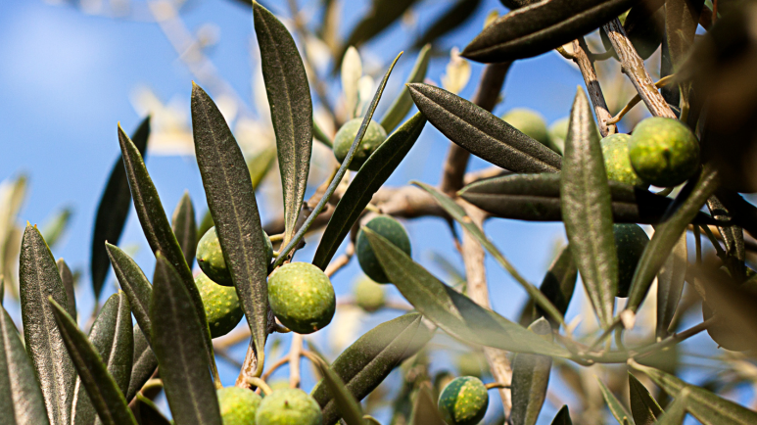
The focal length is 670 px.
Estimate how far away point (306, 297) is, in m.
0.139
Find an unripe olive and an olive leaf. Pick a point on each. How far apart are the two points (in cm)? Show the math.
Unripe olive: at (216, 258), depth ≈ 15.2 cm
Olive leaf: at (232, 211), depth ≈ 13.8 cm
Offset in the image plane ≈ 1.2 cm
Depth offset = 15.2 - 13.8 = 1.4 cm
Distance = √(offset in the image plane² + depth offset²) = √(1.2² + 1.4²) = 1.8 cm
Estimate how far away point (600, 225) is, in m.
0.115
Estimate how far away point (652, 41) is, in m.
0.155
